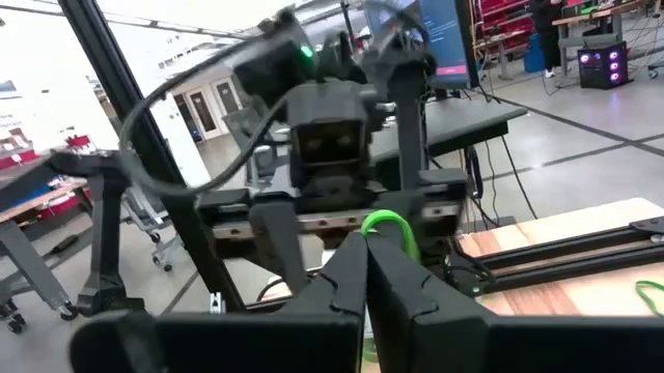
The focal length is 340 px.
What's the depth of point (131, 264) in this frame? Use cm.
345.3 cm.
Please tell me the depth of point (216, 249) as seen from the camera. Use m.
0.230 m.
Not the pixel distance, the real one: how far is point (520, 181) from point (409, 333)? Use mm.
3018 mm.
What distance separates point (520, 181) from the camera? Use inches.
105.5 in.
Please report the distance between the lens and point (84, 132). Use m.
3.848 m.
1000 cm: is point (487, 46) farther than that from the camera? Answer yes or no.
No.
